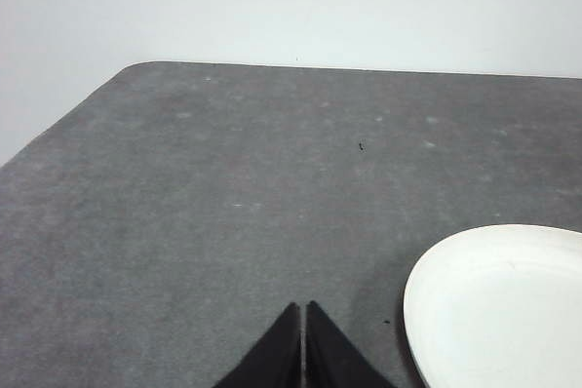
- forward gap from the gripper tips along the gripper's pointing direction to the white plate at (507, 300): 15 centimeters
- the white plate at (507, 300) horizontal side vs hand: Right
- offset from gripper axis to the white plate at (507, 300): Right 13 centimeters; down 9 centimeters
